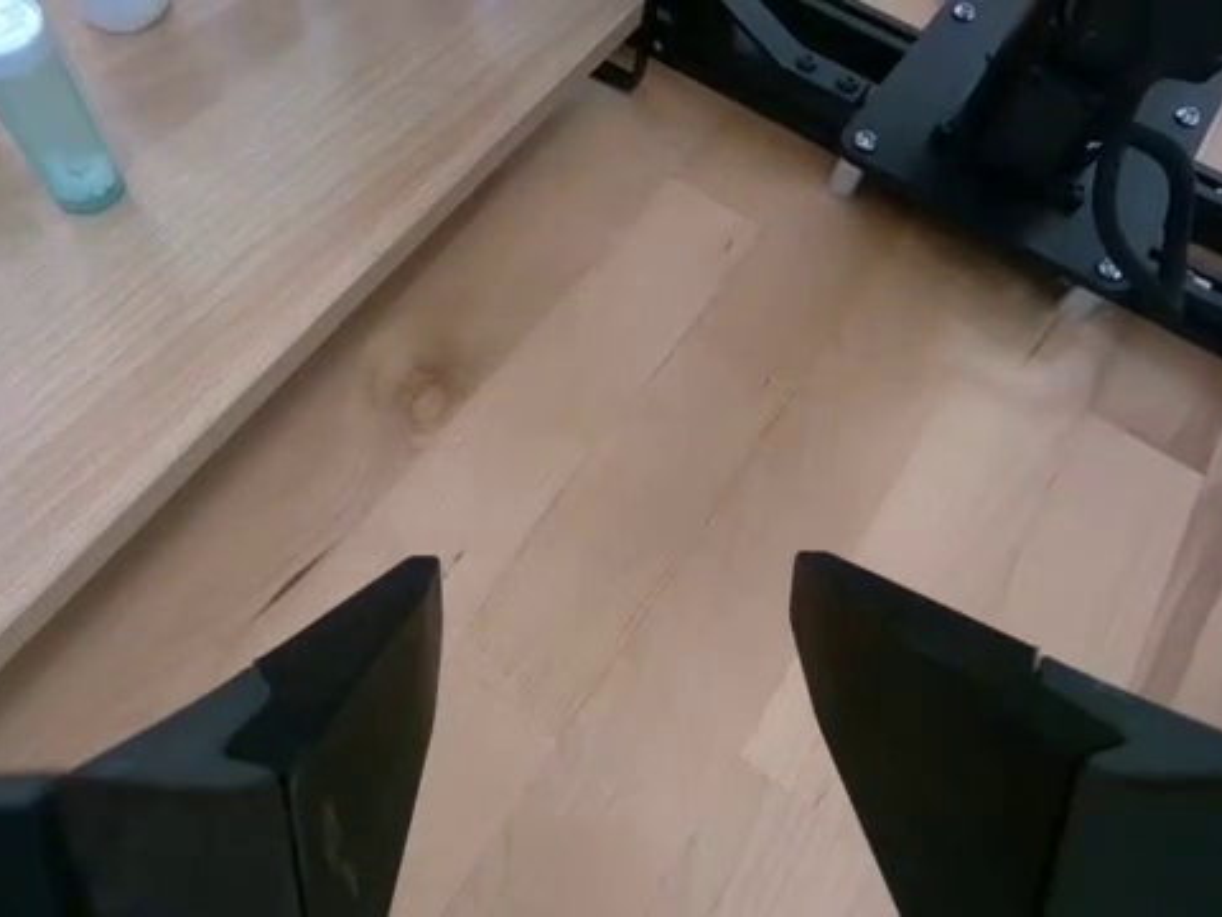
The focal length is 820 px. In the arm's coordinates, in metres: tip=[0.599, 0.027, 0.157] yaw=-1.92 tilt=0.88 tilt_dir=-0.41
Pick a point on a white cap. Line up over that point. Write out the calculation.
White cap: at (3, 42)
Spot straight below the gripper: (560, 777)
Error right in the image ~ -0.158 m
Error up in the image ~ 0.166 m
Image right, in the arm's axes = (cos(yaw), sin(yaw)) = (cos(-1.92), sin(-1.92)) = (-0.342, -0.940)
Image up, in the arm's axes = (-sin(yaw), cos(yaw)) = (0.940, -0.342)
Move = error right * image right + error up * image up = -0.158 * (-0.342, -0.940) + 0.166 * (0.940, -0.342) = (0.210, 0.092) m
Goal = tip + move = (0.599, 0.027) + (0.210, 0.092) = (0.809, 0.119) m
Length of the move = sqrt(0.210**2 + 0.092**2) = 0.229 m
Lined up before the move (within 0.02 m)? 0.229 >= 0.02, so no
